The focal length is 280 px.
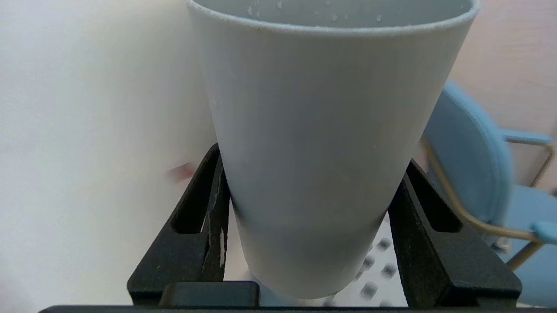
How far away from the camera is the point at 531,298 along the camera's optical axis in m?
0.613

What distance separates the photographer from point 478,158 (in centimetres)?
57.8

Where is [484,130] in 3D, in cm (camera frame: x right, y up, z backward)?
(40.4, 5.6, -54.7)

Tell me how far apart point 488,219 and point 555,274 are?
0.207m

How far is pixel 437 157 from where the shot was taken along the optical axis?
81.0cm

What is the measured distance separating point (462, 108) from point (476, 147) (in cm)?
9.2

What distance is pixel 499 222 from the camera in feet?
1.875

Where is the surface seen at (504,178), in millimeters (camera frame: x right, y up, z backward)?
(432, -37, -532)

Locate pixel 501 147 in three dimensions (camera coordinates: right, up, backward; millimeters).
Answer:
(422, 22, -527)

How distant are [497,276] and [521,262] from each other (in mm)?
677

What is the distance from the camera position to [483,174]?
57.3 centimetres

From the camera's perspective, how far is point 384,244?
222 mm

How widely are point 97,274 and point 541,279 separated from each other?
834 mm

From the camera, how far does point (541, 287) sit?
60.9 cm

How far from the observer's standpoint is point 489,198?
56.9 cm

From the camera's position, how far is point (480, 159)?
573 mm
